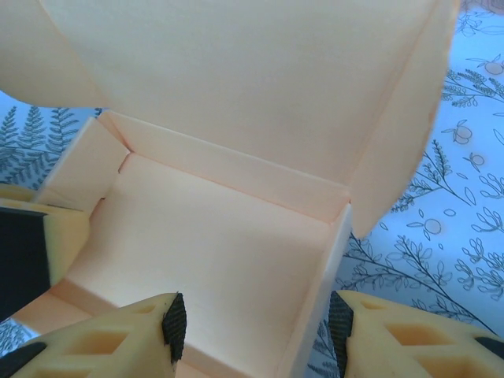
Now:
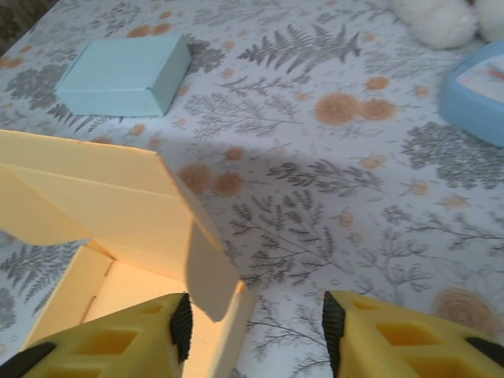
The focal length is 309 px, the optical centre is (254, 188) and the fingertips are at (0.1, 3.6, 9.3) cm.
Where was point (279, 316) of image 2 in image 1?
[374, 248]
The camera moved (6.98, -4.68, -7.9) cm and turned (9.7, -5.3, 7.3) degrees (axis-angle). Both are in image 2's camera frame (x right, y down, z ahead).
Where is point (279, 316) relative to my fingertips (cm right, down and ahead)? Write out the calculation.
Same point in image 1: (374, 248)
Lens distortion: small
Without the rotation = (374, 248) rotated by (-9.7, 5.3, -7.3) degrees = (426, 289)
Shift in x = 426 - 279 = 147 px
Pixels from centre = 426 - 254 = 172 px
Depth = (focal length * move right - pixels from centre * move ahead) / shift = (309 * 6.98 - 172 * (-7.9)) / 147 = (2156.82 - (-1358.8)) / 147 = 3515.62 / 147 = 23.9 cm
Right of the camera = (x - centre x) * depth / focal length = (279 - 254) * 23.9 / 309 = 1.9 cm
Down from the camera = (y - centre y) * depth / focal length = (316 - 188) * 23.9 / 309 = 9.9 cm
From the fingertips = (right, down, depth) - fingertips = (1.9, 9.9, 23.9) - (0.1, 3.6, 9.3) = (1.8, 6.3, 14.6) cm
Between the fingers? no
